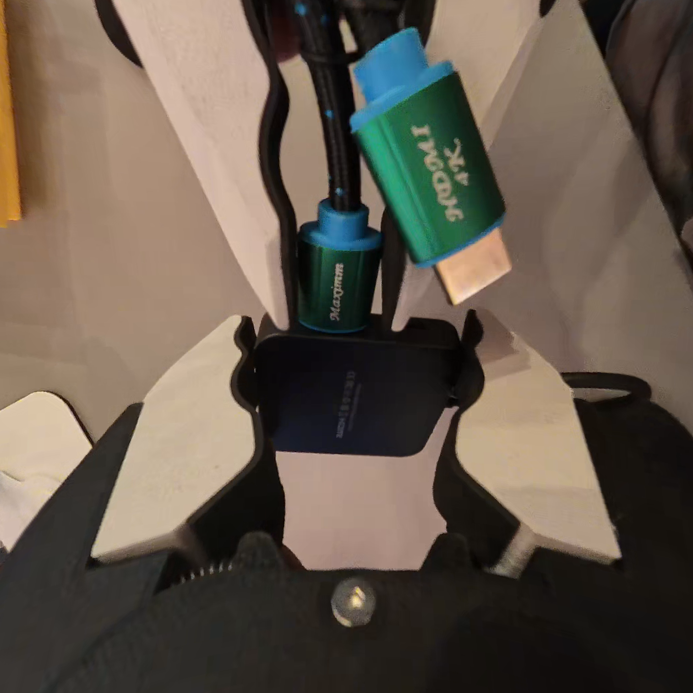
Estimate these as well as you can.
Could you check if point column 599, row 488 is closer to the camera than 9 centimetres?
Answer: Yes.
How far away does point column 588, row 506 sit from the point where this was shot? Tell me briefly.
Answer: 6.3 centimetres from the camera.
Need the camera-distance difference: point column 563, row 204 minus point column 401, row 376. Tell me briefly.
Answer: Around 13.0 centimetres deeper.
